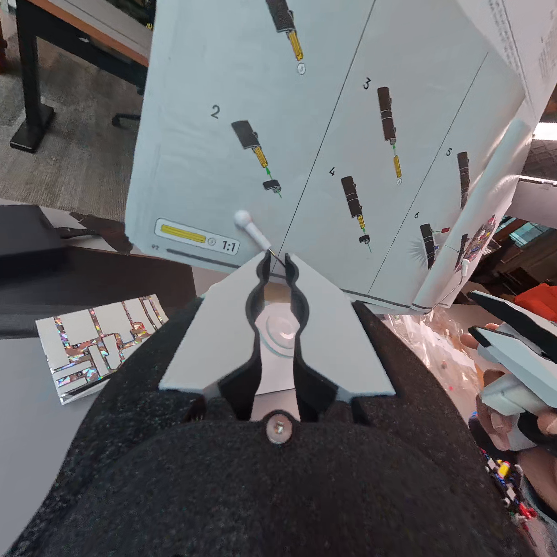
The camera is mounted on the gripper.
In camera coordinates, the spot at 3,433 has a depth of 0.16 m.
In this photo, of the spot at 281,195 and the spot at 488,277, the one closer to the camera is the spot at 281,195.
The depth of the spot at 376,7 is 0.12 m.
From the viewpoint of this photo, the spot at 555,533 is 0.39 m away.
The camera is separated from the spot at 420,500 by 0.04 m.
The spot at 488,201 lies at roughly 0.24 m from the camera.
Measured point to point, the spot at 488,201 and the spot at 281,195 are 0.23 m apart.
